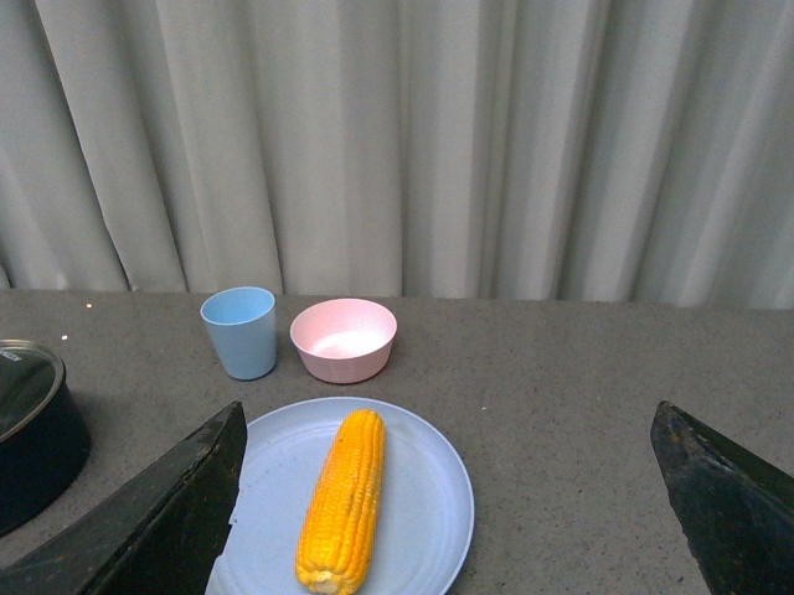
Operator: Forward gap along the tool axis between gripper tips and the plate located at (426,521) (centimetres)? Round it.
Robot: About 17 cm.
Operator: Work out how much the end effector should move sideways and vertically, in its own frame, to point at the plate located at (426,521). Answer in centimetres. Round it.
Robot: Right by 1 cm, down by 27 cm.
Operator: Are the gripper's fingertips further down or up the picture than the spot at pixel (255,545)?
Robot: Up.
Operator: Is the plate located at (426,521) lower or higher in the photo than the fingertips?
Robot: Lower.
